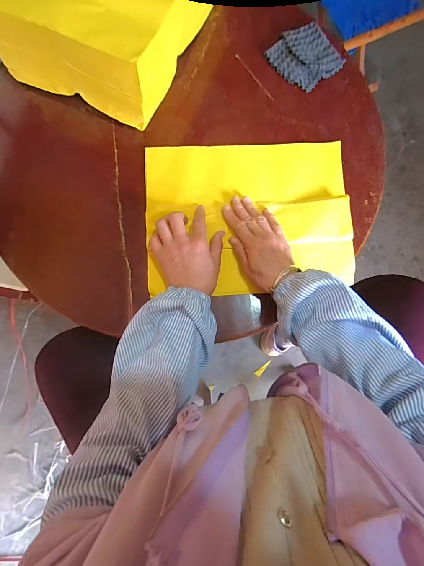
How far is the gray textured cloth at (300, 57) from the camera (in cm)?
54.5
